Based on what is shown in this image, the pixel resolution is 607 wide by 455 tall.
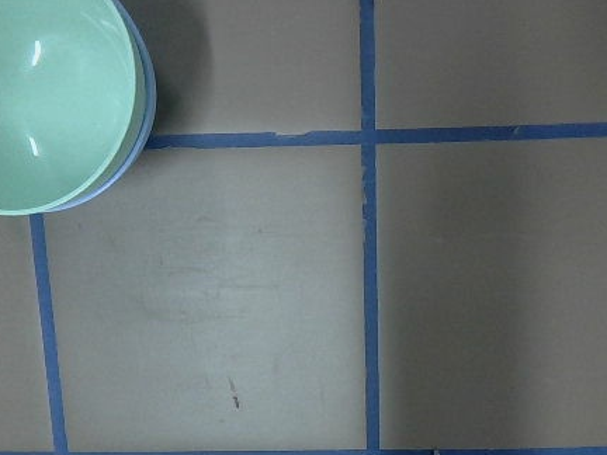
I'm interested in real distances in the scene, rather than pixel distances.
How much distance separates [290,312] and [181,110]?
16.5 cm

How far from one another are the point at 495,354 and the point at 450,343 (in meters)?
0.04

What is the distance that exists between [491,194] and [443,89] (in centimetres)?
8.1

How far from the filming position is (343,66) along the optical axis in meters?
0.45

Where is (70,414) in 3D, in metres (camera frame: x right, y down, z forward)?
(-0.185, 0.149, 0.525)

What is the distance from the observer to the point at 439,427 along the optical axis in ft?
1.64

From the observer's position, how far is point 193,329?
50.2 cm

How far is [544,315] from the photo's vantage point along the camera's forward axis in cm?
47.5

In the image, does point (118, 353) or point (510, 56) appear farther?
point (118, 353)

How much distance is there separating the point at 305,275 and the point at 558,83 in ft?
0.73

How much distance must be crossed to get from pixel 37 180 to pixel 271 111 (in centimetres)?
16.6

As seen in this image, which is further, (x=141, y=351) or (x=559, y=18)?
(x=141, y=351)

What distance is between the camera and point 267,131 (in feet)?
1.53

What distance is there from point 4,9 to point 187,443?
1.108 ft

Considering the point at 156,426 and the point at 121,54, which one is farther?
the point at 156,426

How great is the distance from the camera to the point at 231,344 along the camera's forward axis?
1.646ft

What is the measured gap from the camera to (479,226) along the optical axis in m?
0.47

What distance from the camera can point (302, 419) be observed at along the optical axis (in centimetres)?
50.9

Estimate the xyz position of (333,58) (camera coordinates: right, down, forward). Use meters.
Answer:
(0.021, -0.115, 0.454)

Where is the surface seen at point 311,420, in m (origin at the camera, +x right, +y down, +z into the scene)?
(0.006, 0.152, 0.509)

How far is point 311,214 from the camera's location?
1.563ft
